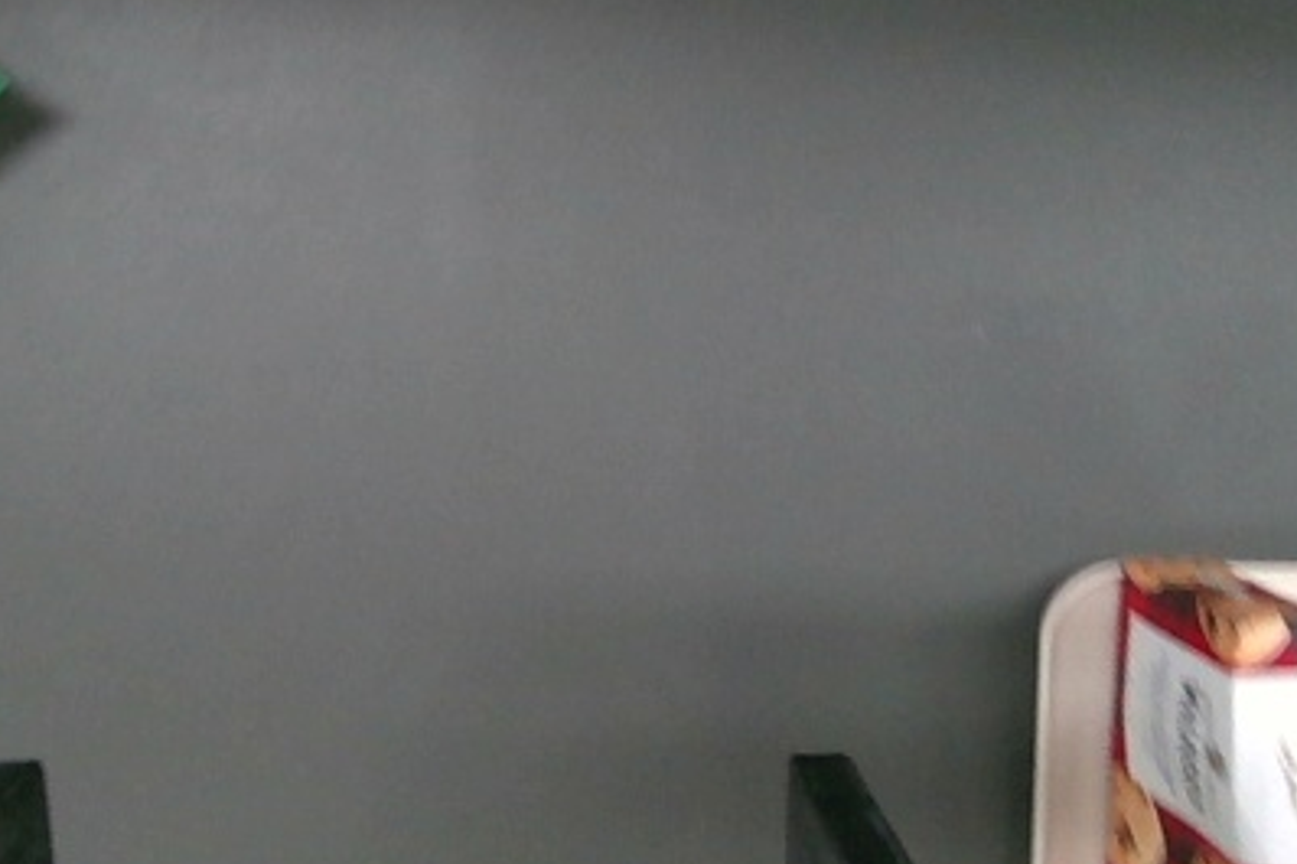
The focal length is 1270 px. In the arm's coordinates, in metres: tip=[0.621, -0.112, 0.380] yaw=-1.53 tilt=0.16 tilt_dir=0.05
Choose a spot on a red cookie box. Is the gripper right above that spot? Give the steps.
Red cookie box: at (1226, 780)
Where the gripper would land: (470, 478)
Offset right in the image ≈ 0.269 m
Offset up in the image ≈ -0.103 m
Image right, in the arm's axes = (cos(yaw), sin(yaw)) = (cos(-1.53), sin(-1.53)) = (0.041, -0.999)
Image up, in the arm's axes = (-sin(yaw), cos(yaw)) = (0.999, 0.041)
Move = offset right × image right + offset up × image up = 0.269 × (0.041, -0.999) + (-0.103) × (0.999, 0.041) = (-0.092, -0.273) m
Goal = tip + move = (0.621, -0.112) + (-0.092, -0.273) = (0.529, -0.385) m
Length of the move = √((-0.092)² + (-0.273)²) = 0.288 m
Lined up (within 0.02 m)? 0.288 ≥ 0.02, so no
